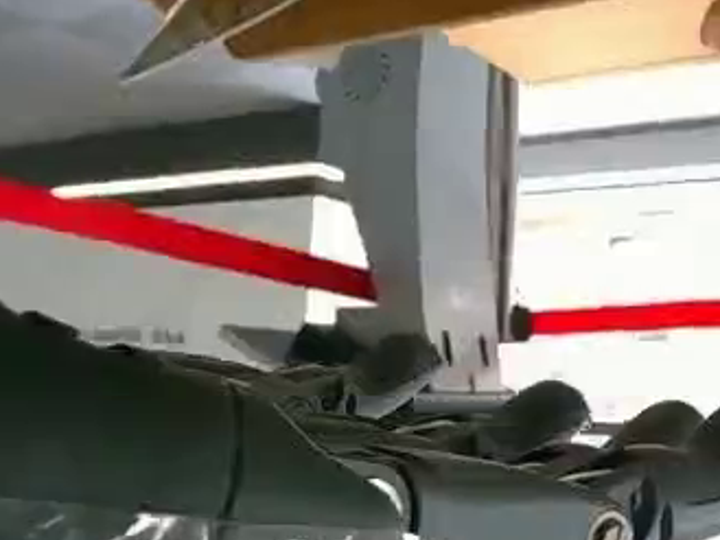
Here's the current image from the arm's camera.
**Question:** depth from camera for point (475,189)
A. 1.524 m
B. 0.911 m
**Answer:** A

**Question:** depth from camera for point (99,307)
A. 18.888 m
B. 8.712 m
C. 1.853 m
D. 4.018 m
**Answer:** D

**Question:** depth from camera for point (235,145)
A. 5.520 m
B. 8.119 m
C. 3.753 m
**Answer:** C

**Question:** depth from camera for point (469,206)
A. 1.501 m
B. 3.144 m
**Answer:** A

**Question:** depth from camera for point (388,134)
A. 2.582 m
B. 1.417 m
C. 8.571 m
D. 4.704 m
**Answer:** B

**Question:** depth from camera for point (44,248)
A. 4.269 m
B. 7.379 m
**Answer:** A

